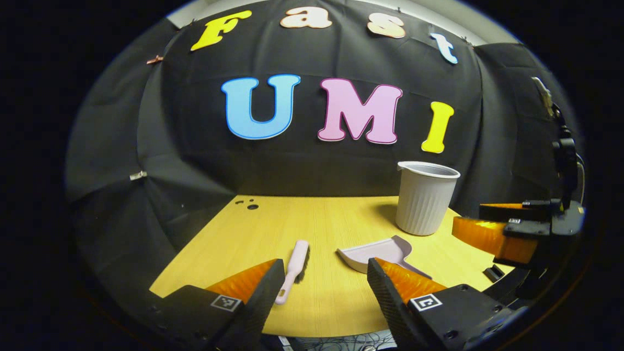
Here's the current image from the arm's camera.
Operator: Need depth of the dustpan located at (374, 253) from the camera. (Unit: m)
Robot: 0.452m.
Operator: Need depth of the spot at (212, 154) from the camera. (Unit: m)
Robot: 0.730m.
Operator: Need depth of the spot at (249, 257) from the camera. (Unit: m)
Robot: 0.454m.
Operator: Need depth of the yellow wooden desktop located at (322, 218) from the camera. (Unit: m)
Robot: 0.685m.
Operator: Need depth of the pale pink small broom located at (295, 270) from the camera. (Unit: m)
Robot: 0.346m.
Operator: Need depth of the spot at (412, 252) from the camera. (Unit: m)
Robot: 0.428m.
